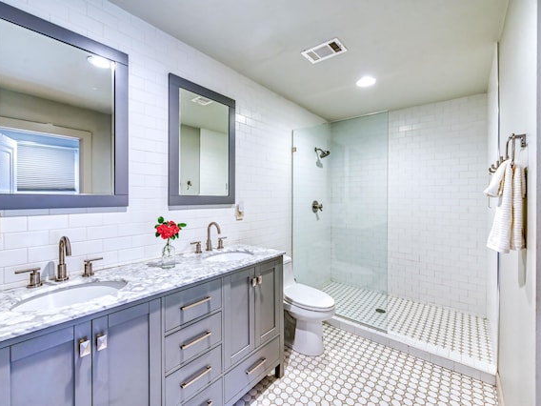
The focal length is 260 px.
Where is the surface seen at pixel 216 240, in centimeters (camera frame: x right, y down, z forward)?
(-45, 31, 215)

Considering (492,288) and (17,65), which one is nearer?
(17,65)

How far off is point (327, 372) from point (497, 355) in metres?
1.23

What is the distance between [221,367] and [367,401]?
3.28 feet

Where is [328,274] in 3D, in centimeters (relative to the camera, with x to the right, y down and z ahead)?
(75, 93, 339)

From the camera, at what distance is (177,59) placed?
6.19 ft

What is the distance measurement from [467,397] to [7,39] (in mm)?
3302

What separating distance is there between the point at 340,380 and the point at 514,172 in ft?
5.59

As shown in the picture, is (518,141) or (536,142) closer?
(536,142)

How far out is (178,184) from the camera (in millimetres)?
1871

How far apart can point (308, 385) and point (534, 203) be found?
5.64 feet

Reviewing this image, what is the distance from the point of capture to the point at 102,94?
1507 millimetres

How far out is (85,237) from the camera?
142 centimetres

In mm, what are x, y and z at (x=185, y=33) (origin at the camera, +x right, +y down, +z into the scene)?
(-594, -1179, 1811)

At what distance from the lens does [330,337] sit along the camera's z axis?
8.14 ft

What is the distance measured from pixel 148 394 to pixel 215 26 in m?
2.12

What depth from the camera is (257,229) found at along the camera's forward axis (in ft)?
8.39

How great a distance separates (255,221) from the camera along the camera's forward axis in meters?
2.54

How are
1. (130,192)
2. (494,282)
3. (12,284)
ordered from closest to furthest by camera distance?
1. (12,284)
2. (130,192)
3. (494,282)

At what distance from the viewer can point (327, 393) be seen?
1.76 metres

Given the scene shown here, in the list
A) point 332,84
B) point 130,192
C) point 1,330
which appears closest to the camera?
point 1,330

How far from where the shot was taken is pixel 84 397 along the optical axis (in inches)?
37.8

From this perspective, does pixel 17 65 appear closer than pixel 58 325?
No
